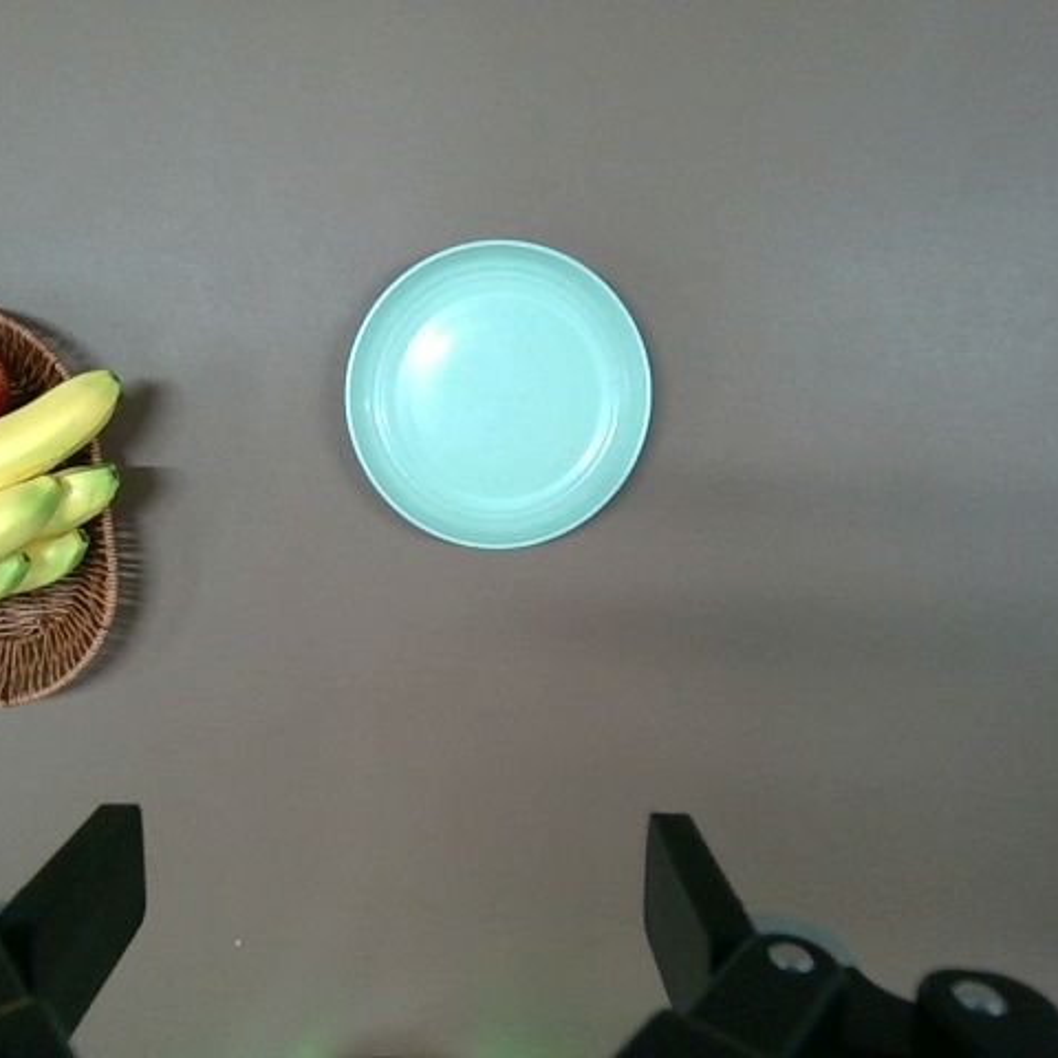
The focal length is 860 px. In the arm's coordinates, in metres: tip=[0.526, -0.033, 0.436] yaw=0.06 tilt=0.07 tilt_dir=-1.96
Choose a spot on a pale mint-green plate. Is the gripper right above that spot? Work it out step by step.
Pale mint-green plate: at (499, 395)
Where the gripper would land: (454, 537)
Offset right in the image ≈ 0.031 m
Offset up in the image ≈ 0.092 m
Image right, in the arm's axes = (cos(yaw), sin(yaw)) = (cos(0.06), sin(0.06)) = (0.998, 0.060)
Image up, in the arm's axes = (-sin(yaw), cos(yaw)) = (-0.060, 0.998)
Move = offset right × image right + offset up × image up = 0.031 × (0.998, 0.060) + 0.092 × (-0.060, 0.998) = (0.025, 0.094) m
Goal = tip + move = (0.526, -0.033) + (0.025, 0.094) = (0.551, 0.061) m
Distance to move = √(0.025² + 0.094²) = 0.097 m
Lined up (within 0.02 m)? 0.097 ≥ 0.02, so no
